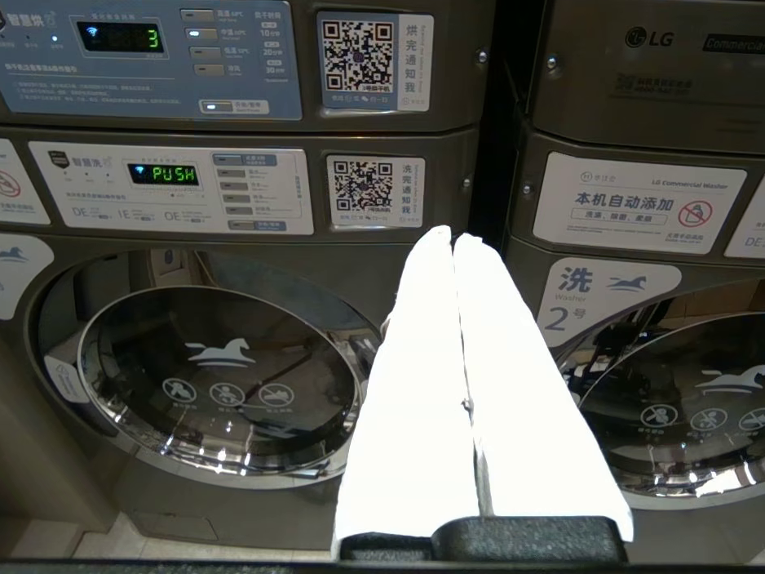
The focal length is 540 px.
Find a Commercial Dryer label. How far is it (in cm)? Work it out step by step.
Location: (633, 205)
Edges: (540, 196), (727, 214)
Apparent size = √((727 − 540)² + (214 − 196)²) = 188 px
Real size ≈ 19.4 cm
Depth = focal length × real size / apparent size = 540 × 19.4 / 188 = 55.7 cm
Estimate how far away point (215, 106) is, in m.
0.502
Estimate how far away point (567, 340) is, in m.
0.699
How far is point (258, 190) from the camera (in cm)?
56.4
